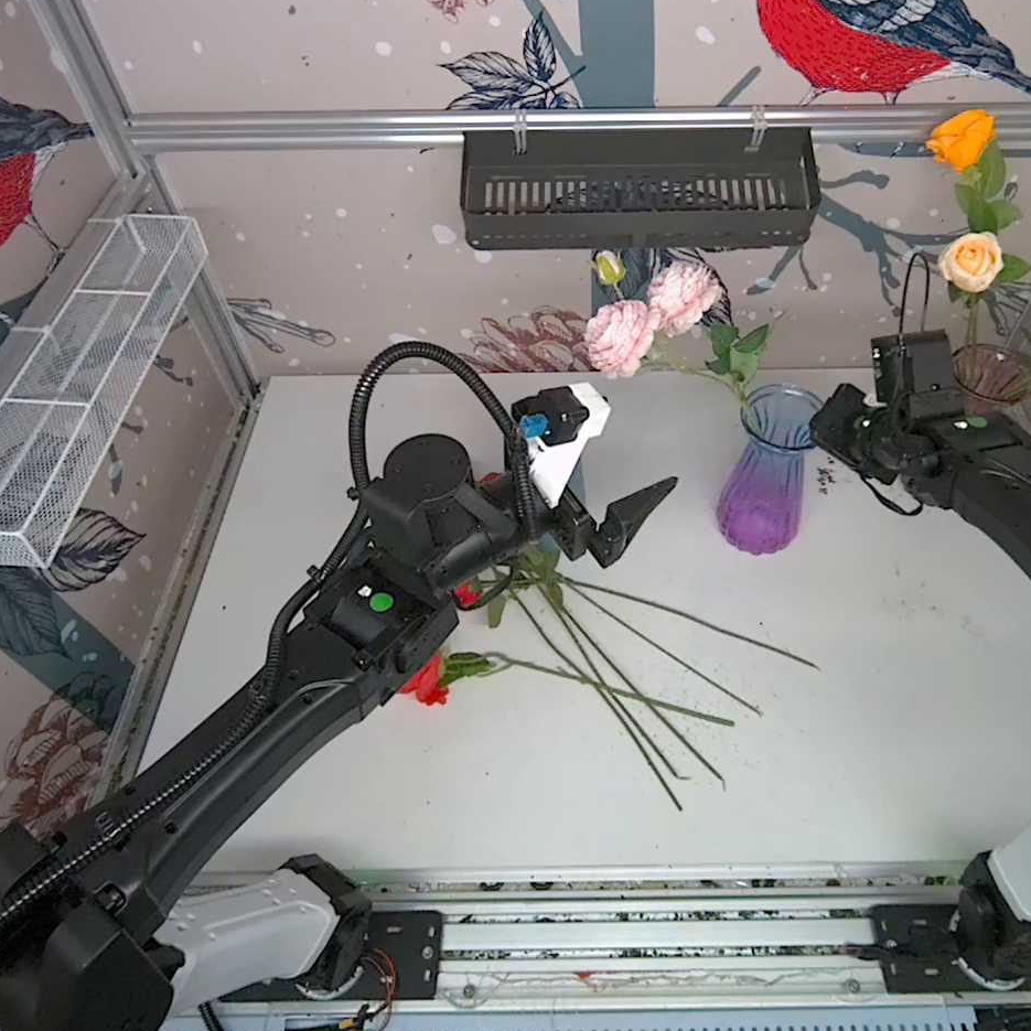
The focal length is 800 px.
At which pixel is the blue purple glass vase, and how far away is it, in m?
(760, 504), 1.095 m
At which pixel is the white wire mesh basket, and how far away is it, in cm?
(121, 286), 91.9 cm
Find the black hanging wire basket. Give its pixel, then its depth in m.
(572, 195), 1.097 m
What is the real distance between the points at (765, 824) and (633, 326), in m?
0.528
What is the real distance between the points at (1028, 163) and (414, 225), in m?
0.799
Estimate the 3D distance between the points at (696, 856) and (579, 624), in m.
0.278
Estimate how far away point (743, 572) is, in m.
1.027
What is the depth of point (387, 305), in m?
1.197
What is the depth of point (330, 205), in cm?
107.9
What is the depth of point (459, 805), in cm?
84.4
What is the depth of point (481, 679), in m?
0.925
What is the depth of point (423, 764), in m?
0.875
